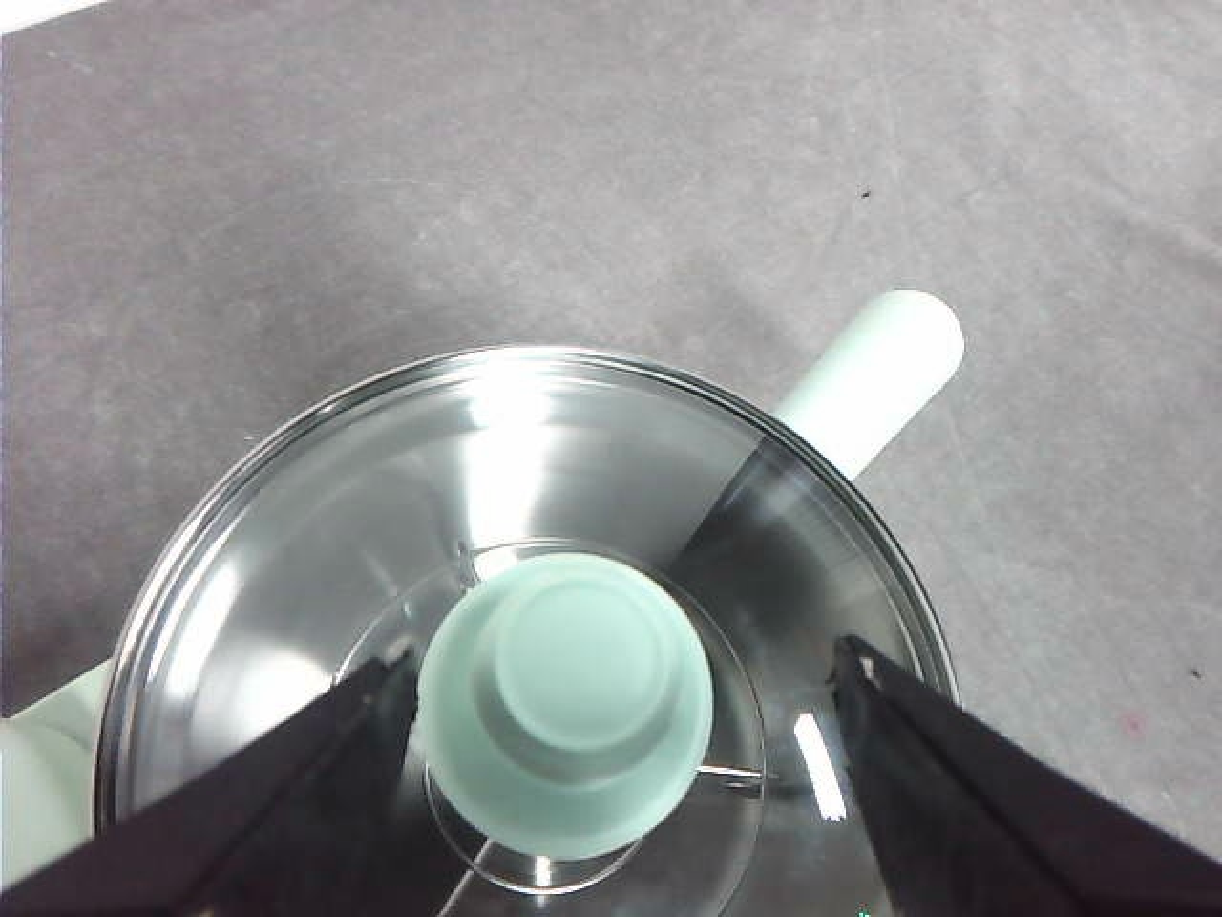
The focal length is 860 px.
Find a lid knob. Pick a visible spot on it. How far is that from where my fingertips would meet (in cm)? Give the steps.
Where the fingertips would meet: at (632, 667), depth ≈ 12.3 cm
Lid knob: at (568, 702), depth ≈ 12.4 cm
Ahead = object depth - fingertip depth = 12.4 - 12.3 = 0.1 cm
Right of the fingertips ≈ -0.9 cm
Down from the fingertips ≈ 0.5 cm
Total distance = √(ahead² + right² + down²) = √(0.1² + (-0.9)² + 0.5²) = 1.0 cm
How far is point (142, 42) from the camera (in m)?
0.408
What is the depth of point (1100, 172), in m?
0.454
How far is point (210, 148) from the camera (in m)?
0.387
